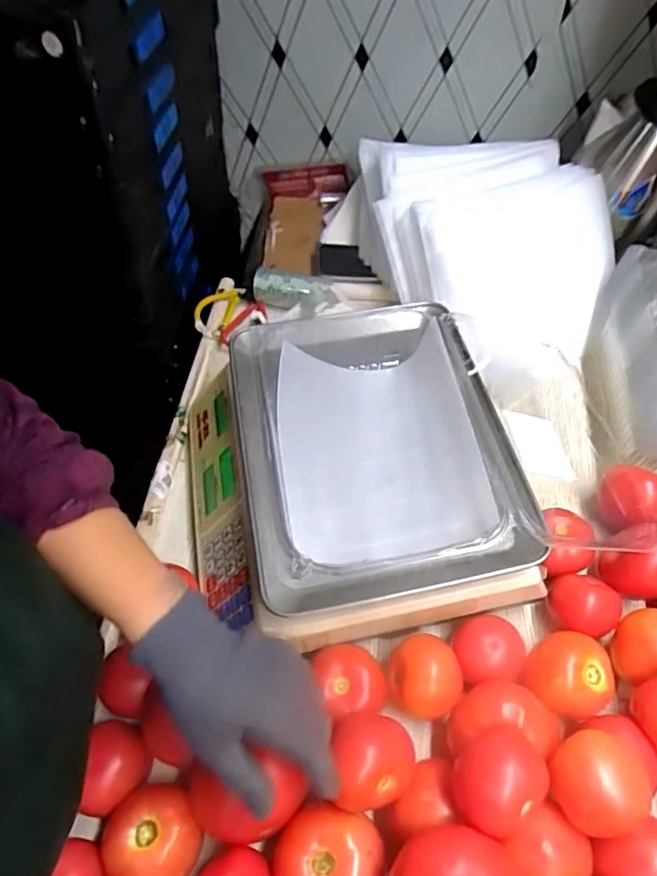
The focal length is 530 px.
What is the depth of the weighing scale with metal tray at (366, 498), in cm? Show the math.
Edge pixels: (364, 310), (405, 630)
Actual span ≈ 30.7 cm
Apparent span = √((405 − 364)² + (630 − 310)²) = 323 px
Depth = focal length × actual span / apparent span = 530 × 30.7 / 323 = 50.4 cm
